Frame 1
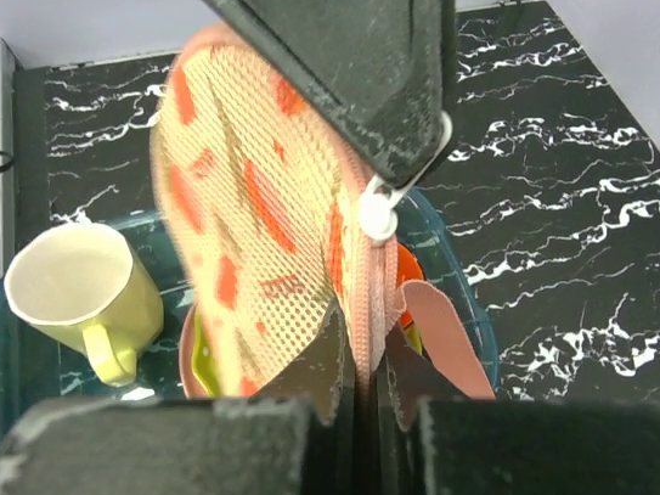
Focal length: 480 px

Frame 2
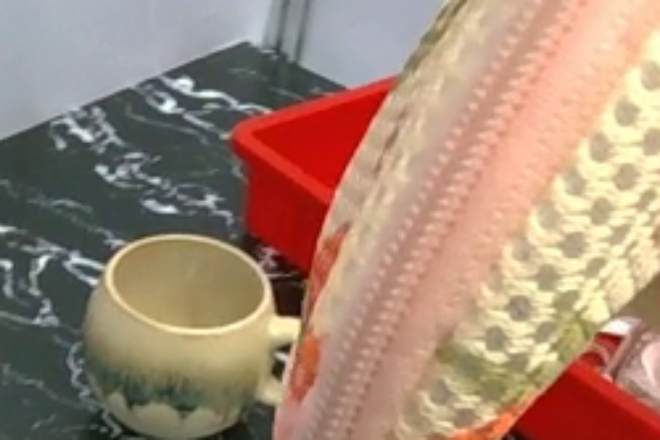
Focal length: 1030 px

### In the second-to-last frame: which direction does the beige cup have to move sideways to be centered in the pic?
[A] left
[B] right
B

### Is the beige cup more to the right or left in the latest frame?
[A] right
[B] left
B

